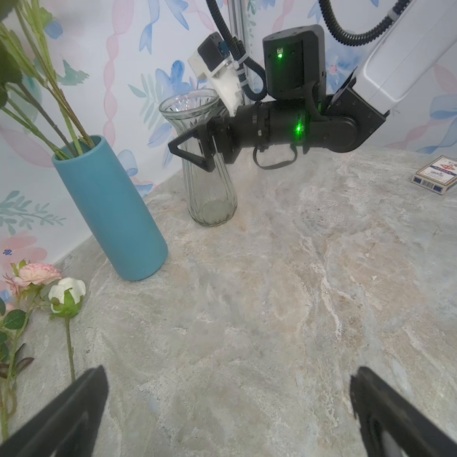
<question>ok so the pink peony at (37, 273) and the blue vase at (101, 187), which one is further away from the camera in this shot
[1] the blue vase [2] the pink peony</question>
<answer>2</answer>
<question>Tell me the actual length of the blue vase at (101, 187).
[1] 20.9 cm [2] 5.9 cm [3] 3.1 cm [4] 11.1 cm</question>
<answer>1</answer>
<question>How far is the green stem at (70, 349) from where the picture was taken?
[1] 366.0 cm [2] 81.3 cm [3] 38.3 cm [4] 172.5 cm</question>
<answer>3</answer>
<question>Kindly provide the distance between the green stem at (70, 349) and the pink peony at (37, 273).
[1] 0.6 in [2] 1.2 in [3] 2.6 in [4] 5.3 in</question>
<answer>4</answer>
